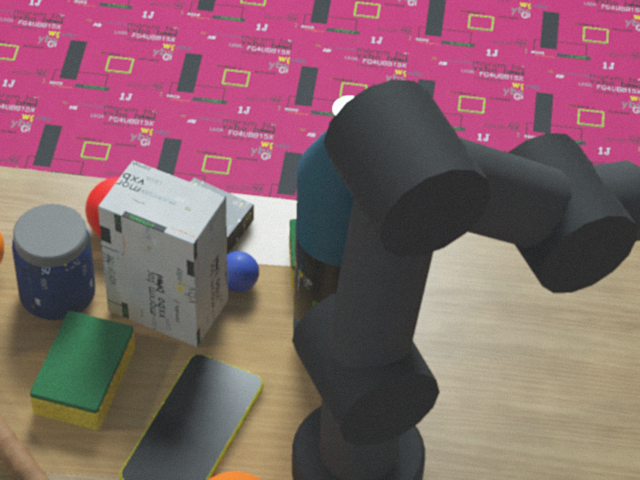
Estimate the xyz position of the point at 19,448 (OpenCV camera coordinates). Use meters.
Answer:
(-0.270, 0.188, 1.755)

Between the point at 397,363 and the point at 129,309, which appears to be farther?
the point at 129,309

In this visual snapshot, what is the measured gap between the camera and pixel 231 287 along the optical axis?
1.887m

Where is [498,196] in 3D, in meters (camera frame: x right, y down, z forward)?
(0.138, -0.034, 1.507)

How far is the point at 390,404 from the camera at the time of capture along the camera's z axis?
5.309 feet

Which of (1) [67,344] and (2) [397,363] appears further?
(1) [67,344]

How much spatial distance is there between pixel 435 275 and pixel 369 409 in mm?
342

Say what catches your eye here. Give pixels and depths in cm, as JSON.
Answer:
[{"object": "jar", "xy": [53, 261], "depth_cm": 180.8}, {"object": "sponge", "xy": [83, 370], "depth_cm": 180.0}]

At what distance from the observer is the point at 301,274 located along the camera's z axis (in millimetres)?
1774

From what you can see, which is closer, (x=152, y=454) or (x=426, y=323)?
(x=152, y=454)

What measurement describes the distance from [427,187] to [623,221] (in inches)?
9.45

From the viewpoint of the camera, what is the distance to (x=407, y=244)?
1460 millimetres

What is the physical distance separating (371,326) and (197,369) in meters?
0.321

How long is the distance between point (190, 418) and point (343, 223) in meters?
0.254

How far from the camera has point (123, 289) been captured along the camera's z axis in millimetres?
1848

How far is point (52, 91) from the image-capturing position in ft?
10.330

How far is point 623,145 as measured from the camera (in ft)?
10.188

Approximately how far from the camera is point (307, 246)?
173.4 cm
